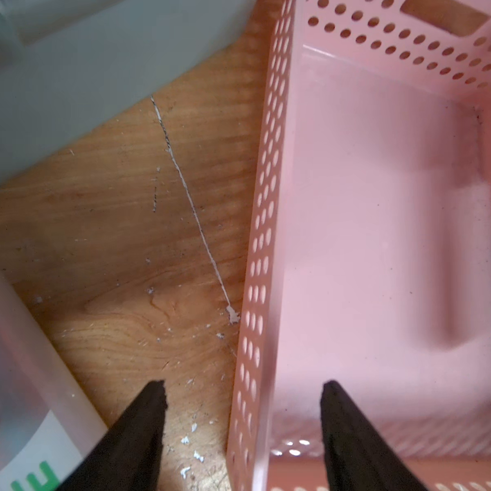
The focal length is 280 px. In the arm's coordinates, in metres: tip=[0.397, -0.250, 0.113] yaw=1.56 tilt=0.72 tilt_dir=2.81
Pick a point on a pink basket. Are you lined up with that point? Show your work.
Pink basket: at (386, 164)
Where the gripper would land, going straight down: (201, 347)
Gap right in the picture ≈ 0.152 m
Gap up in the picture ≈ 0.136 m
Picture right, in the arm's axes = (cos(yaw), sin(yaw)) = (cos(1.56), sin(1.56)) = (0.011, 1.000)
Picture up, in the arm's axes = (-sin(yaw), cos(yaw)) = (-1.000, 0.011)
Move = gap right · picture right + gap up · picture up = 0.152 · (0.011, 1.000) + 0.136 · (-1.000, 0.011) = (-0.134, 0.153) m
Goal = tip + move = (0.397, -0.250) + (-0.134, 0.153) = (0.263, -0.097) m
Distance to move = √((-0.134)² + 0.153²) = 0.203 m
Lined up (within 0.02 m)? 0.203 ≥ 0.02, so no
